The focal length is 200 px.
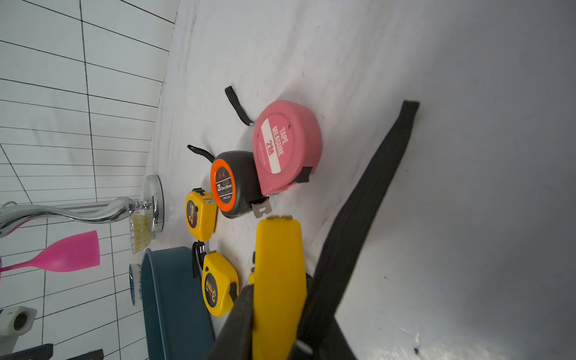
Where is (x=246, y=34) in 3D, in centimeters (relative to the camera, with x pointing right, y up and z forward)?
(-3.5, 13.9, 20.6)

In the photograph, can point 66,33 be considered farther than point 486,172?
Yes

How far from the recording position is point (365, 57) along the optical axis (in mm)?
116

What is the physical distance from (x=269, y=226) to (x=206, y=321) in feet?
0.942

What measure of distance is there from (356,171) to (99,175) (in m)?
0.866

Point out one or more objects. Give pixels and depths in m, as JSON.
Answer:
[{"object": "yellow tape measure", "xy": [277, 265], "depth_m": 0.080}]

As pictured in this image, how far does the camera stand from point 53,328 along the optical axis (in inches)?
23.78

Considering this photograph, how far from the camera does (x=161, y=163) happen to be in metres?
0.505

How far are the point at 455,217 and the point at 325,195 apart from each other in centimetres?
7.0

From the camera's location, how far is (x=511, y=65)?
7.6 cm

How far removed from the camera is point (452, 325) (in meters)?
0.092

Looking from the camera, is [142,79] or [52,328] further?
[52,328]

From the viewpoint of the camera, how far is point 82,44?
0.380 metres

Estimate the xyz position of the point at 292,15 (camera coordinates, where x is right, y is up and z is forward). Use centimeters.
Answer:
(0.9, 12.0, 15.7)

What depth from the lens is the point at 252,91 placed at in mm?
201

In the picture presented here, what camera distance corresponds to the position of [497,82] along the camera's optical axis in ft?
0.258

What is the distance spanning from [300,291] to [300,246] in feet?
0.054

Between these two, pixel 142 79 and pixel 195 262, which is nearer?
pixel 195 262
